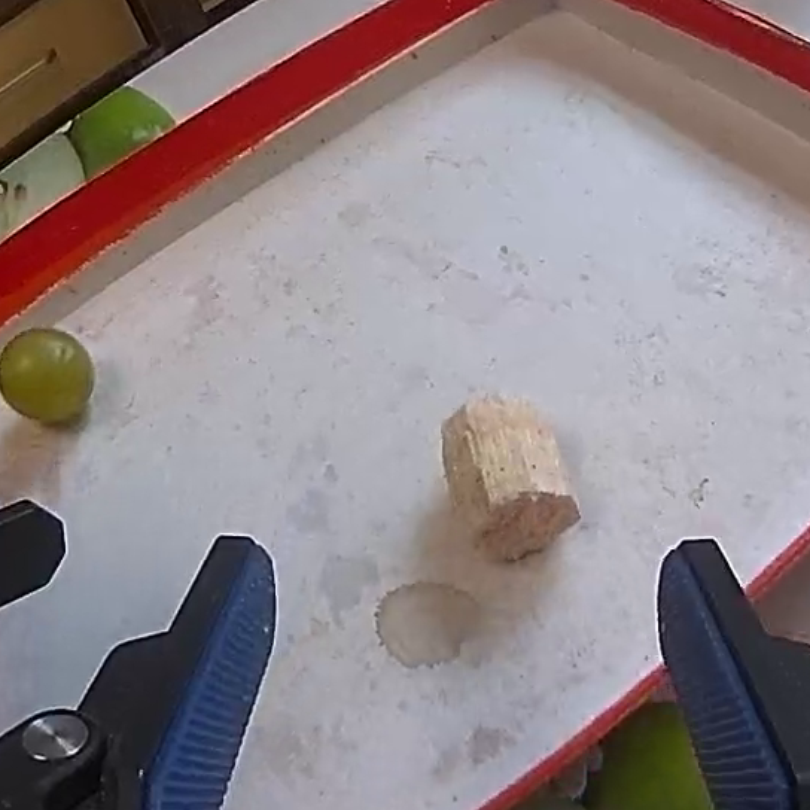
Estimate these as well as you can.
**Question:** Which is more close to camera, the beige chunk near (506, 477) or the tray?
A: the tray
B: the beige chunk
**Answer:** B: the beige chunk

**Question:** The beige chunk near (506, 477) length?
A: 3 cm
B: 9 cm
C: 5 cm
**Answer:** A: 3 cm

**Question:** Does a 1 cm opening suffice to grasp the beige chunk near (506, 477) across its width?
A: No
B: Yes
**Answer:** A: No

